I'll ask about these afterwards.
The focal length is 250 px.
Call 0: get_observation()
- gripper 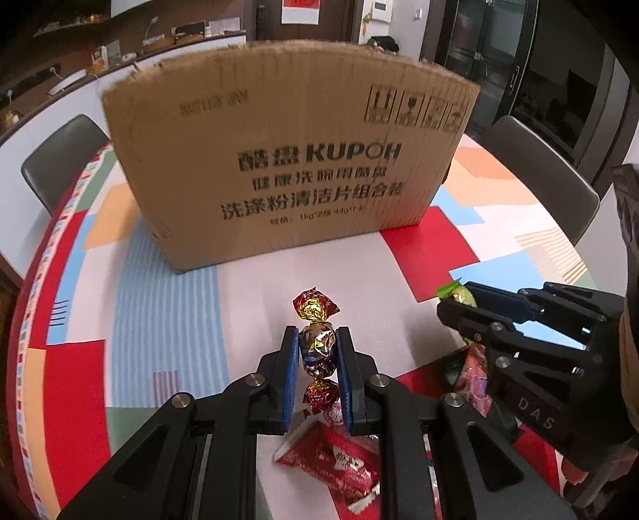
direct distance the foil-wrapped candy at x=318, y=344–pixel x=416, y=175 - 143 millimetres.
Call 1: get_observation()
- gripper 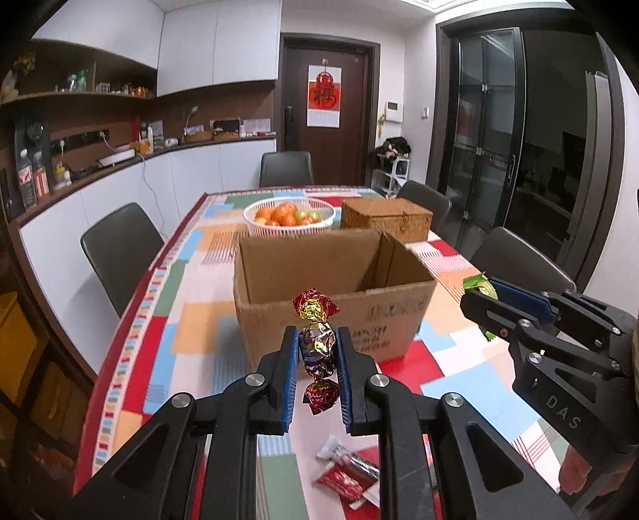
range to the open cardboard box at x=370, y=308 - 260 millimetres.
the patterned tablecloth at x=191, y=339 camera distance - 363 millimetres.
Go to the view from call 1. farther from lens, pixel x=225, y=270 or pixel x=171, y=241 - Pixel x=171, y=241.
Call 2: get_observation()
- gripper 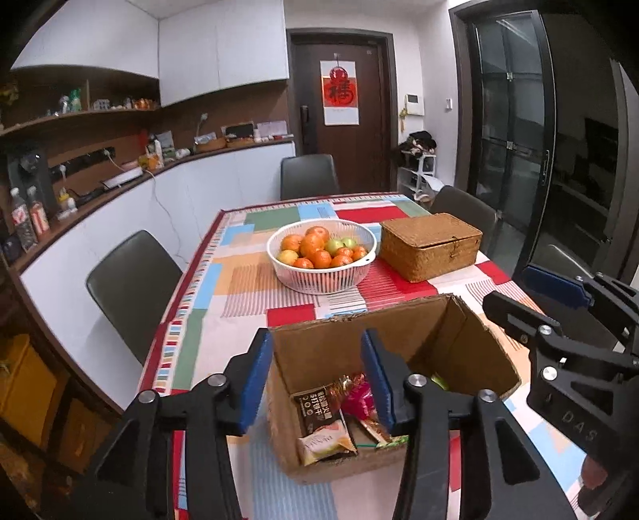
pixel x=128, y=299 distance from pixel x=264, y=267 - 462 millimetres.
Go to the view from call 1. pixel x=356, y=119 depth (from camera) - 2163 millimetres.
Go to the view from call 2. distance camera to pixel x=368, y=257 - 499 millimetres.
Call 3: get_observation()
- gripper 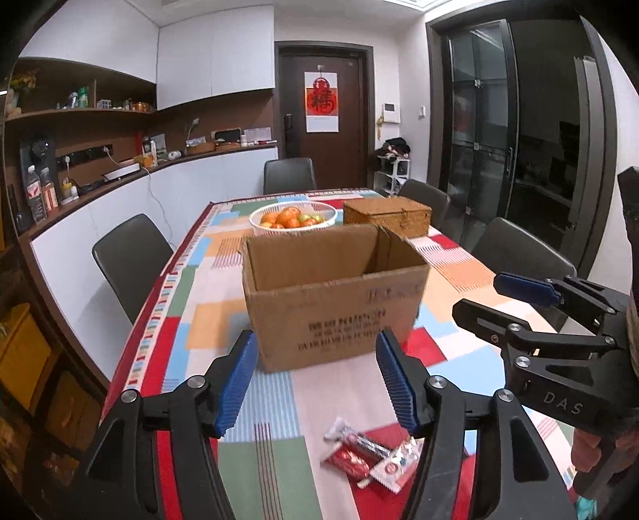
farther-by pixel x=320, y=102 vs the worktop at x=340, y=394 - 1744 millimetres.
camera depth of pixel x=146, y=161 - 1336 millimetres.
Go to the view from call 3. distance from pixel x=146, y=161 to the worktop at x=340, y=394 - 1903 millimetres.
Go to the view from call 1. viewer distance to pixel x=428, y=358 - 347 millimetres.
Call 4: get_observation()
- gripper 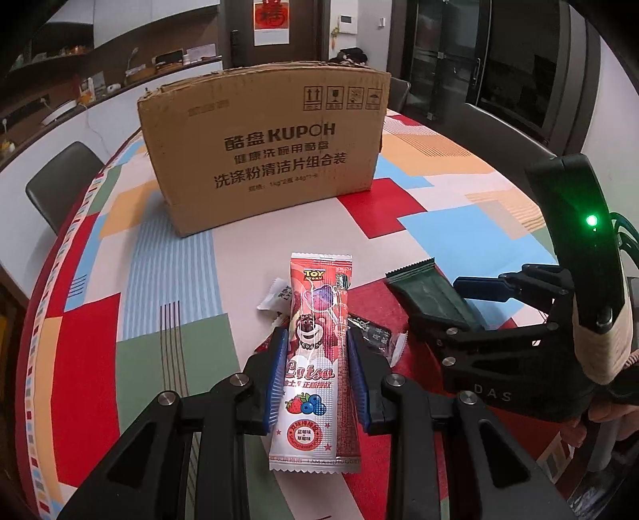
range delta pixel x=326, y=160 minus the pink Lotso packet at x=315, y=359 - 122 millimetres.
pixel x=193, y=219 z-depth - 218 millimetres.
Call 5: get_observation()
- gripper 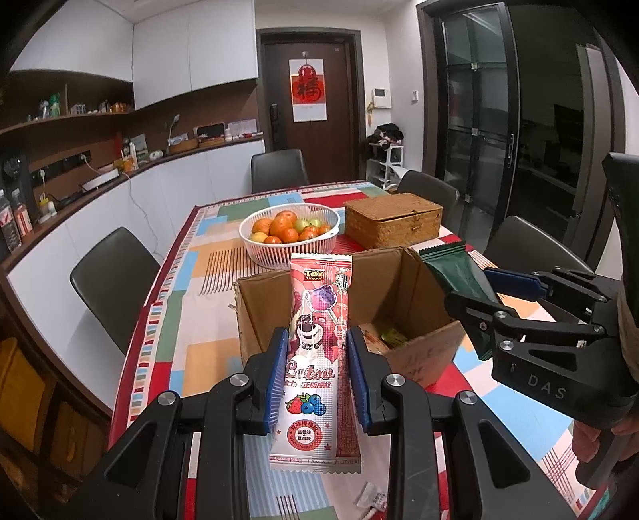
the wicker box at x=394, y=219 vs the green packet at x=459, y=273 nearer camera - The green packet.
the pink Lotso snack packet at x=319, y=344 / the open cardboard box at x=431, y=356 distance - 168 millimetres.
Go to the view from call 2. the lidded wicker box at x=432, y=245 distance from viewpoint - 495 millimetres.
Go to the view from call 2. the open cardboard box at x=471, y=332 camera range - 241 millimetres.
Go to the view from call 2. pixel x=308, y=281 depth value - 497 millimetres.
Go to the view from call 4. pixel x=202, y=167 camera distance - 183 millimetres.
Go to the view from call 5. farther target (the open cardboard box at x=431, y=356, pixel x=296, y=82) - Pixel x=296, y=82.
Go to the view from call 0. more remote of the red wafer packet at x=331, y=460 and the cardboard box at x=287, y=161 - The cardboard box.
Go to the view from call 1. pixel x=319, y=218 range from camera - 718 millimetres.
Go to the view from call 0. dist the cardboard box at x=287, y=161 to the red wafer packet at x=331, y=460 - 164 millimetres.
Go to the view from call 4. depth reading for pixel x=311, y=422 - 88 millimetres.
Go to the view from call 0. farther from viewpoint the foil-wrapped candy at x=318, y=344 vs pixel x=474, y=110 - Pixel x=474, y=110.
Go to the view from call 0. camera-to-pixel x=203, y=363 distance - 141 millimetres.
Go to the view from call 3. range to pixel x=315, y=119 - 2135 millimetres.
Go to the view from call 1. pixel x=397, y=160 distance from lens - 2000 millimetres.
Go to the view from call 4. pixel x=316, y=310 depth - 127 millimetres.
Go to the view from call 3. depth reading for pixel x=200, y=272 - 579 millimetres.
